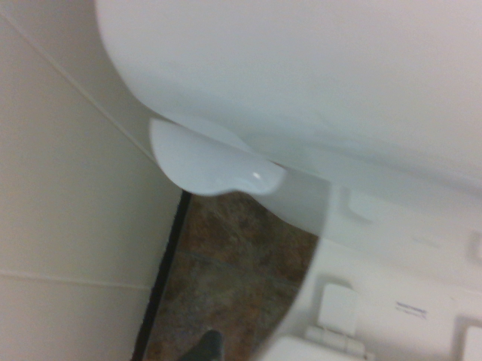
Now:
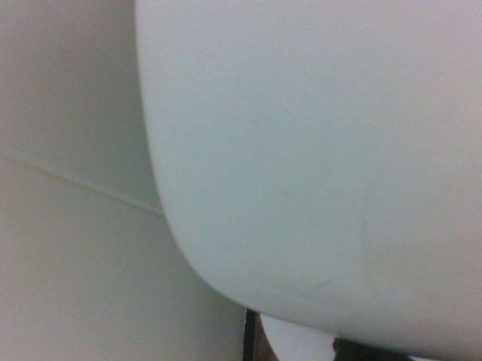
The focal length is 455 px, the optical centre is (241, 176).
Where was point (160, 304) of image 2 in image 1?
[93, 191]
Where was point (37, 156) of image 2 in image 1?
[24, 29]
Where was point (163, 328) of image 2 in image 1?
[91, 212]
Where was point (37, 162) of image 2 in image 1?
[23, 34]
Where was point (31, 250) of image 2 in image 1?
[4, 98]
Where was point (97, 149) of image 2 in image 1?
[71, 43]
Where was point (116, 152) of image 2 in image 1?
[86, 52]
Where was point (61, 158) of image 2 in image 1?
[42, 39]
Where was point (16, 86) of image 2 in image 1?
out of view
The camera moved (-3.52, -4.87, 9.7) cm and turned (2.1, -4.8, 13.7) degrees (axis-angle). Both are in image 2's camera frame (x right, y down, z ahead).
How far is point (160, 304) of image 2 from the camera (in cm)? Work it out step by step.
Match in image 1: (93, 191)
Lens distortion: small
Without the rotation = (93, 191) rotated by (-2.1, 4.8, -13.7) degrees = (143, 237)
Shift in y = 237 − 304 = -67 px
Pixels from centre = 237 − 176 = 61 px
Depth = (focal length × move down − pixels from centre × move ahead) / shift = (455 × (-4.87) − 61 × 9.7) / (-67) = (-2215.85 − 591.7) / (-67) = -2807.55 / (-67) = 41.9 cm
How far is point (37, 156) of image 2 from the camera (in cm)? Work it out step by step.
Match in image 1: (24, 29)
Lens distortion: small
Without the rotation = (24, 29) rotated by (-2.1, 4.8, -13.7) degrees = (45, 101)
Shift in y = 101 − 156 = -55 px
Pixels from centre = 101 − 176 = -75 px
Depth = (focal length × move down − pixels from centre × move ahead) / shift = (455 × (-4.87) − (-75) × 9.7) / (-55) = (-2215.85 − (-727.5)) / (-55) = -1488.35 / (-55) = 27.1 cm
